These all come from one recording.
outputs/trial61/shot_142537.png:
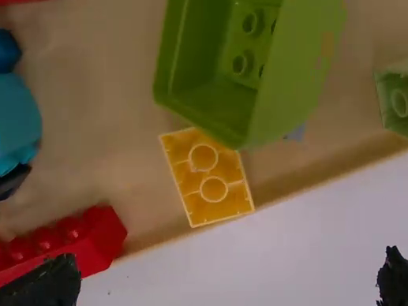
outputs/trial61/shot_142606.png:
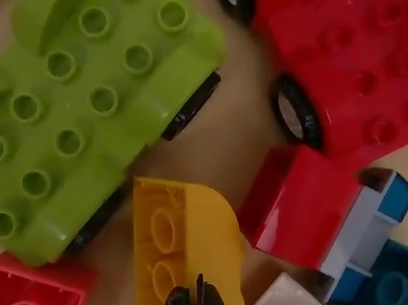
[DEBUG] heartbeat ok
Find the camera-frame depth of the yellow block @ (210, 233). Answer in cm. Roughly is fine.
10 cm from the camera.
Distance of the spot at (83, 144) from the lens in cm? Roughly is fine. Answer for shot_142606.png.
11 cm, roughly.
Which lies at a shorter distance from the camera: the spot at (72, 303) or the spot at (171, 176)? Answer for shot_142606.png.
The spot at (72, 303), I think.
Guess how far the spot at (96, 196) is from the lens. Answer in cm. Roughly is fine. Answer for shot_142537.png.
Looks like 18 cm.
